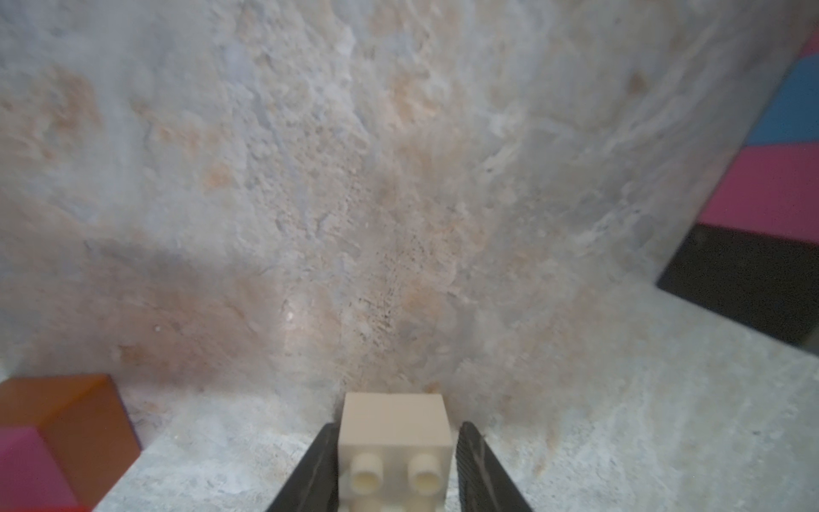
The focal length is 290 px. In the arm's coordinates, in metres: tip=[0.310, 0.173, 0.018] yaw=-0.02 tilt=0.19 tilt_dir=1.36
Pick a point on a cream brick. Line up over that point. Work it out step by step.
Cream brick: pixel (395, 421)
Where the gripper would land: (398, 435)
Error right in the image ≈ -0.001 m
Error up in the image ≈ 0.012 m
Image right, in the arm's axes = (cos(yaw), sin(yaw)) = (cos(-0.02), sin(-0.02)) = (1.000, -0.020)
Image up, in the arm's axes = (-sin(yaw), cos(yaw)) = (0.020, 1.000)
Move = error right · image right + error up · image up = -0.001 · (1.000, -0.020) + 0.012 · (0.020, 1.000) = (-0.001, 0.012) m
New position = tip + move = (0.310, 0.173) + (-0.001, 0.012) = (0.309, 0.185) m
Distance to move = √((-0.001)² + 0.012²) = 0.012 m
Lined up before moving (within 0.02 m)? 0.012 < 0.02, so yes
